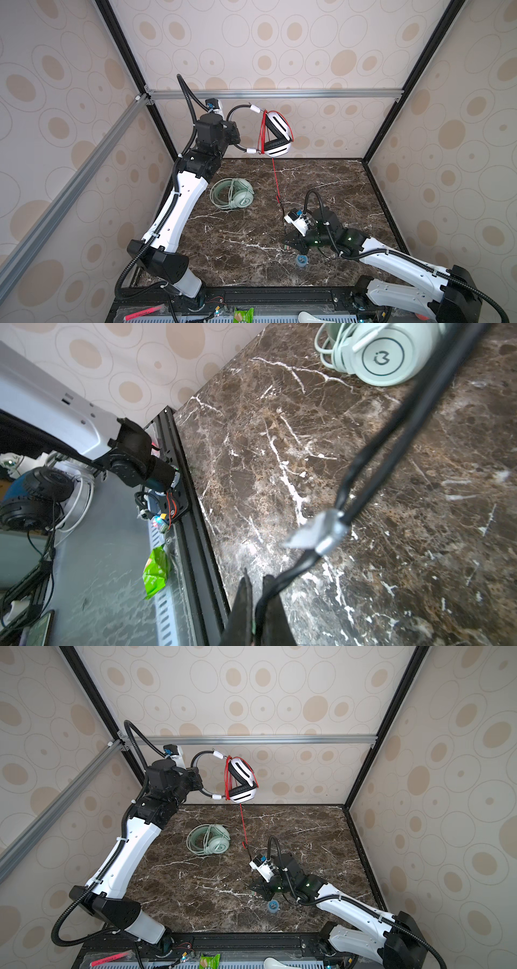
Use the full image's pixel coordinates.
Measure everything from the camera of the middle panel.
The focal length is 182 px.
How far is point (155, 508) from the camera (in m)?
0.415
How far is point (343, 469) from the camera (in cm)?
26.1
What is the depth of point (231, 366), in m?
0.521
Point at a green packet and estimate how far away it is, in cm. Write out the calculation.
Pixel: (155, 572)
Edge pixels: (143, 571), (167, 575)
Size in pixels = √((167 − 143)² + (575 − 571)²) = 24 px
Physical size ≈ 3.8 cm
Depth = focal length × physical size ÷ size in pixels = 182 × 3.8 ÷ 24 = 28.8 cm
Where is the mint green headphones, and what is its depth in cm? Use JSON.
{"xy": [383, 353], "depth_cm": 23.8}
